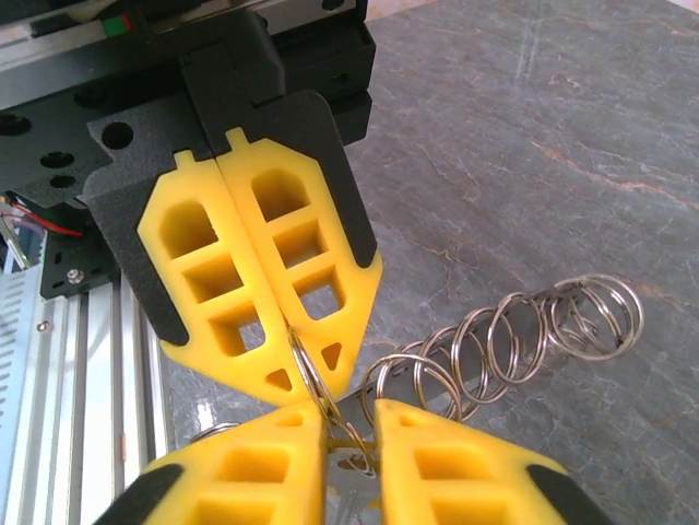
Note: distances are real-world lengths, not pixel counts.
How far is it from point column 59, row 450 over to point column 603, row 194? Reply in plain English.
47.9 cm or so.
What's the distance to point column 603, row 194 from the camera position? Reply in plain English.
The depth is 37.7 cm.
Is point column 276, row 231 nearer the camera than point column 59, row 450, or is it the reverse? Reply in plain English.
Point column 276, row 231 is nearer.
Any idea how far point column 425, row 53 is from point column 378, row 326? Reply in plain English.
About 41.0 cm, straight-line.
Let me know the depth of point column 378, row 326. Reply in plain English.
Point column 378, row 326 sits about 32.7 cm away.
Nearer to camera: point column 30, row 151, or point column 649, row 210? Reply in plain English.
Point column 30, row 151 is in front.
